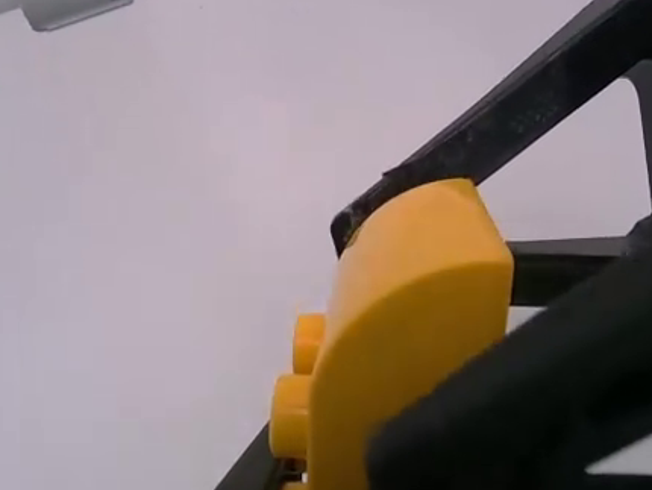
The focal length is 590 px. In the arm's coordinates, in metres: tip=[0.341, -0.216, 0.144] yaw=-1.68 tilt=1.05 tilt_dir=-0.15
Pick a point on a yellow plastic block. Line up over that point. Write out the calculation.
Yellow plastic block: pixel (405, 317)
Spot straight below the gripper: (375, 445)
Error right in the image: about 0.000 m
Error up in the image: about 0.002 m
Image right, in the arm's axes = (cos(yaw), sin(yaw)) = (cos(-1.68), sin(-1.68)) = (-0.109, -0.994)
Image up, in the arm's axes = (-sin(yaw), cos(yaw)) = (0.994, -0.109)
Move = error right * image right + error up * image up = 0.000 * (-0.109, -0.994) + 0.002 * (0.994, -0.109) = (0.002, 0.000) m
Goal = tip + move = (0.341, -0.216) + (0.002, 0.000) = (0.343, -0.216) m
Length of the move = sqrt(0.002^2 + 0.000^2) = 0.002 m
Lined up before moving (within 0.02 m)? 0.002 < 0.02, so yes
